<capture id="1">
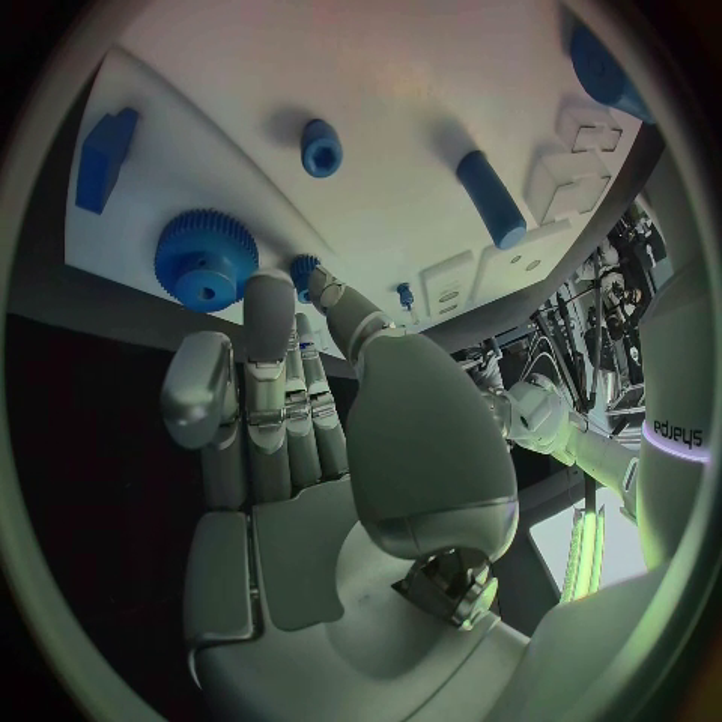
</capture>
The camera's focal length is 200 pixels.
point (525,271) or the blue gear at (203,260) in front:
The blue gear at (203,260).
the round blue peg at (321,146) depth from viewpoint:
47 mm.
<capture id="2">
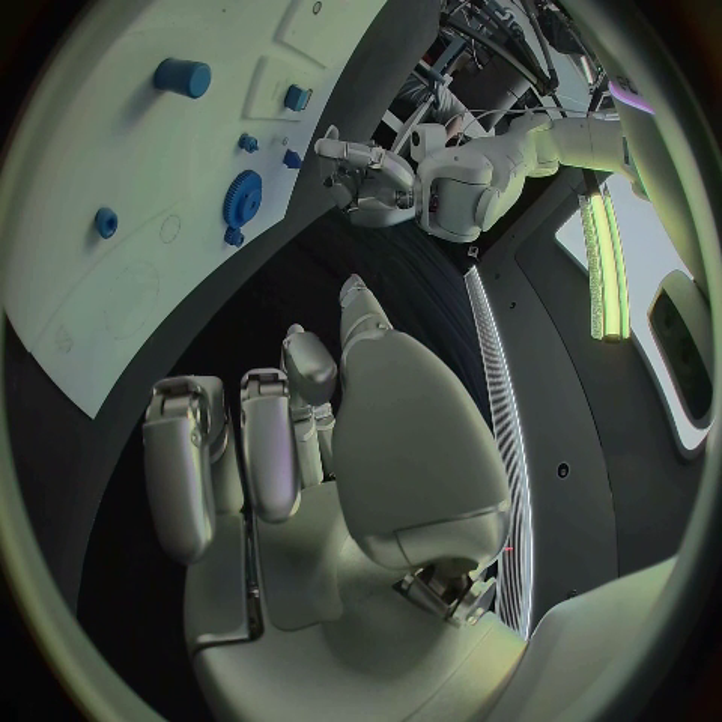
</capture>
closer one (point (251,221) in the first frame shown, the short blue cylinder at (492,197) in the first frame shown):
The short blue cylinder at (492,197) in the first frame shown.
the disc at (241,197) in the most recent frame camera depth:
179 mm.
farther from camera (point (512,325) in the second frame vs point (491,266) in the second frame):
Point (491,266) in the second frame.
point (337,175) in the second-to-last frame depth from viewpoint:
72 mm.
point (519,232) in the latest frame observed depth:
2007 mm.
